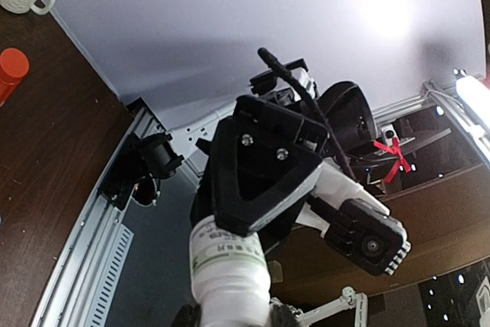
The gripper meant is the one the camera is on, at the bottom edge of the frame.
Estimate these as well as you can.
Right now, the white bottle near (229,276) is 0.018 m from the gripper tips.
